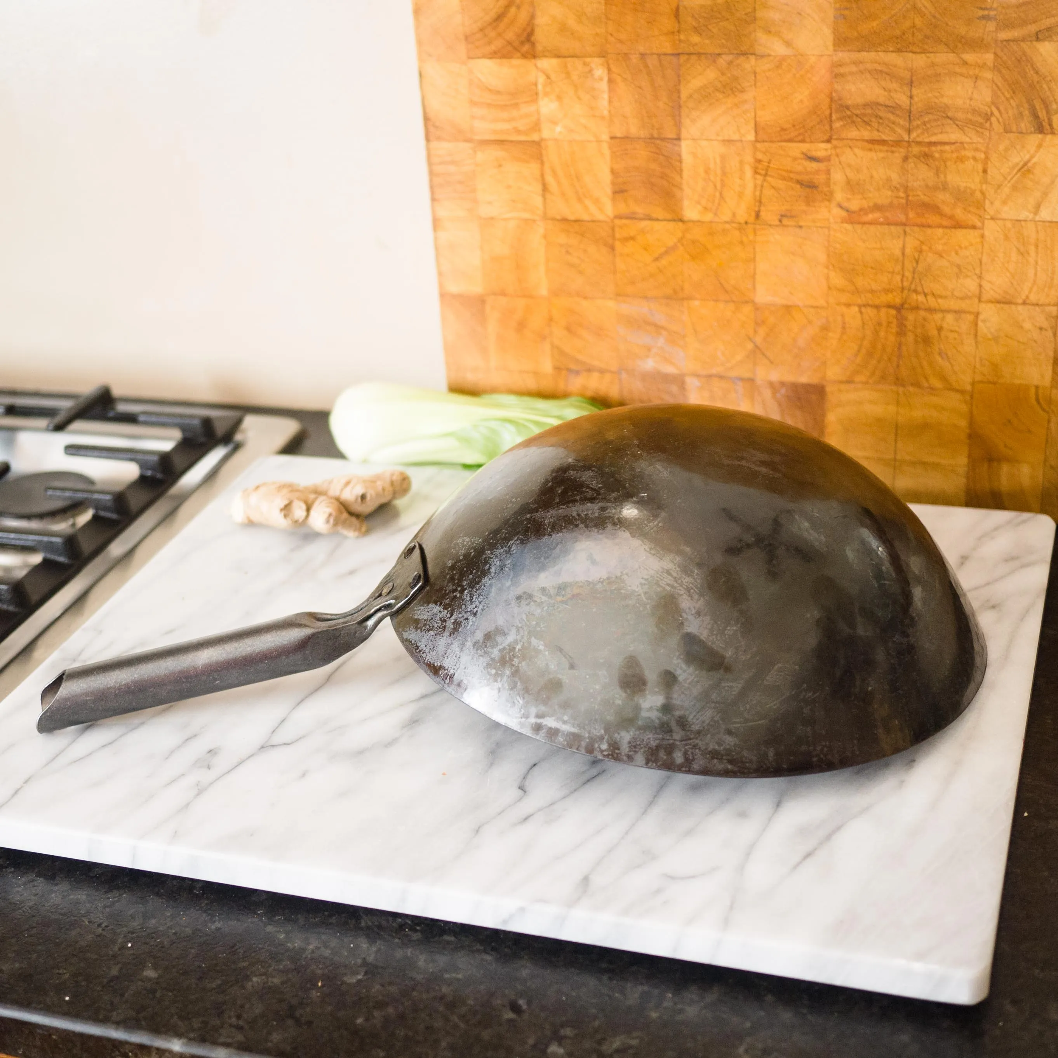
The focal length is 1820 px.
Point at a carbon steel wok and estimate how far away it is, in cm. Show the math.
Location: (640, 607)
Edge pixels: (50, 684), (957, 588)
Size in pixels = √((957 − 50)² + (684 − 588)²) = 912 px
Real size ≈ 47.0 cm
Depth = focal length × real size / size in pixels = 1820 × 47.0 / 912 = 93.8 cm
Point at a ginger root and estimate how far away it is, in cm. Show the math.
Location: (321, 502)
Edge pixels: (232, 512), (409, 489)
Size in pixels = √((409 − 232)² + (512 − 489)²) = 178 px
Real size ≈ 12.0 cm
Depth = focal length × real size / size in pixels = 1820 × 12.0 / 178 = 122.7 cm
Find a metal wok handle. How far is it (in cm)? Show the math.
Location: (228, 655)
Edge pixels: (40, 715), (424, 585)
Size in pixels = √((424 − 40)² + (715 − 585)²) = 405 px
Real size ≈ 22.4 cm
Depth = focal length × real size / size in pixels = 1820 × 22.4 / 405 = 100.7 cm
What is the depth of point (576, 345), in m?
1.307
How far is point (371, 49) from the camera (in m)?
1.302
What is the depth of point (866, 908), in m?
0.880
